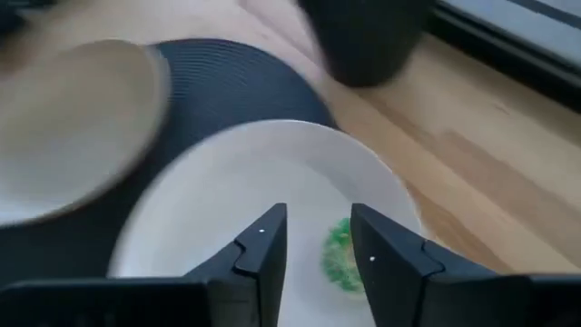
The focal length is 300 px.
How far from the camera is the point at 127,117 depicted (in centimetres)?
28.2

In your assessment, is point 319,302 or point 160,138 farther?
point 160,138

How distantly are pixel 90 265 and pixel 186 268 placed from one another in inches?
3.29

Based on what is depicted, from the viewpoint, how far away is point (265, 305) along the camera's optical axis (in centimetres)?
6.7

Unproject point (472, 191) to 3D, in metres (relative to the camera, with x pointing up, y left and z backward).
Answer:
(-0.018, -0.122, -0.201)

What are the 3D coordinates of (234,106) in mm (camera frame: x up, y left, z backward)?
(53, 55, -269)

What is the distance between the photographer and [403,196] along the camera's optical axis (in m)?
0.18

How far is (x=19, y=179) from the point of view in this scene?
0.27 meters

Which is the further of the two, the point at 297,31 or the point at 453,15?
the point at 297,31

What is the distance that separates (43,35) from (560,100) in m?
0.58

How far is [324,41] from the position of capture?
0.22 m

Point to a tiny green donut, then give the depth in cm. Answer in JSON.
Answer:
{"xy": [340, 254], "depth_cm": 17.5}

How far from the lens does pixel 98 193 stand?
0.22 m

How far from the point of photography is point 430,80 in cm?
24.9

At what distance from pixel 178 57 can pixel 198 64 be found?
1.17 inches

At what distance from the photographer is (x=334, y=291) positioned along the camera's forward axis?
0.18 metres

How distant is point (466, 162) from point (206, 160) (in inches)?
7.58

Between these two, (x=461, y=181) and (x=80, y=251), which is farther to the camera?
(x=80, y=251)
